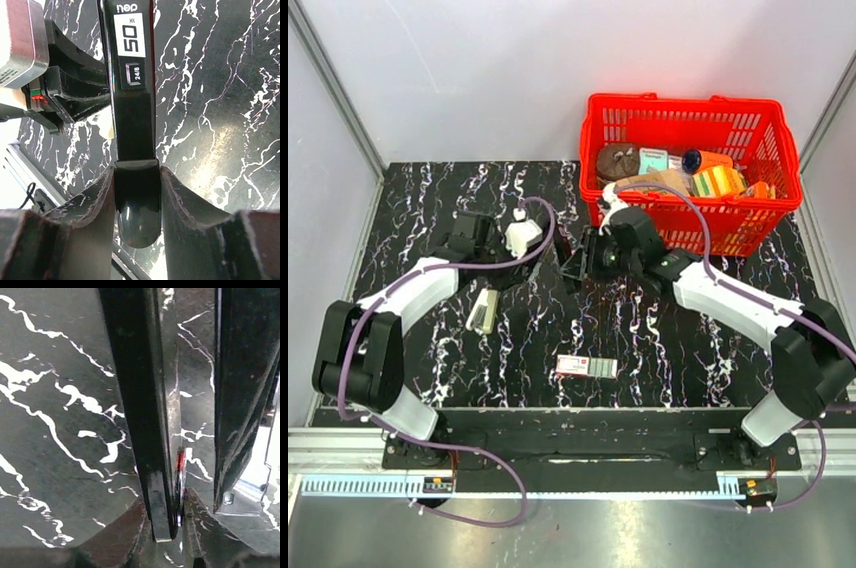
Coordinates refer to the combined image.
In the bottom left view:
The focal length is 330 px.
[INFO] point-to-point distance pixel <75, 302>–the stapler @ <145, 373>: 17 centimeters
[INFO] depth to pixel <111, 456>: 22 centimeters
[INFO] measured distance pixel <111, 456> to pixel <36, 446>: 5 centimeters
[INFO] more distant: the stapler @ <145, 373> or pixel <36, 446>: Pixel <36, 446>
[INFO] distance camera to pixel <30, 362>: 23 centimeters
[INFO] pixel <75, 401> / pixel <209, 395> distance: 9 centimeters
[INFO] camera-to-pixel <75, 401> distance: 23 centimeters
